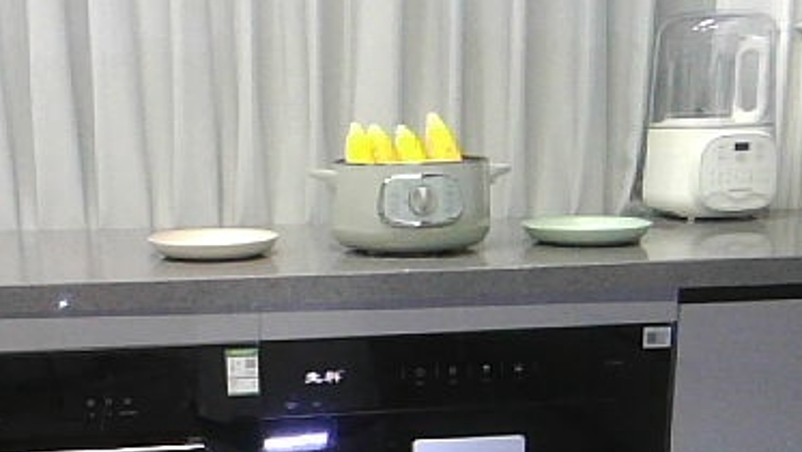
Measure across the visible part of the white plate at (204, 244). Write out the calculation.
Physical size ≈ 17.5 cm
Edges: (151, 244), (271, 244)
Apparent size = 271 − 151 = 120 px
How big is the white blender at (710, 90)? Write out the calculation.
Physical size ≈ 35.7 cm
Edges: (710, 13), (710, 216)
Apparent size = 216 − 13 = 203 px
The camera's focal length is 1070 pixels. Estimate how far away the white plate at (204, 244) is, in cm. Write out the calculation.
Depth = focal length × physical size ÷ apparent size = 1070 × 17.5 ÷ 120 = 156.0 cm
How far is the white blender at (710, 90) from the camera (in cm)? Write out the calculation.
Depth = focal length × physical size ÷ apparent size = 1070 × 35.7 ÷ 203 = 188.2 cm
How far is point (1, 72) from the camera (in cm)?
193.0
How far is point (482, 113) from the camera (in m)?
2.033
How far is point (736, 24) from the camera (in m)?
1.886
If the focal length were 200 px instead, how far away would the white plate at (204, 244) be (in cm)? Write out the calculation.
Depth = focal length × physical size ÷ apparent size = 200 × 17.5 ÷ 120 = 29.2 cm
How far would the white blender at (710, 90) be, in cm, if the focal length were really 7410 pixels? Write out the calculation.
Depth = focal length × physical size ÷ apparent size = 7410 × 35.7 ÷ 203 = 1303.1 cm
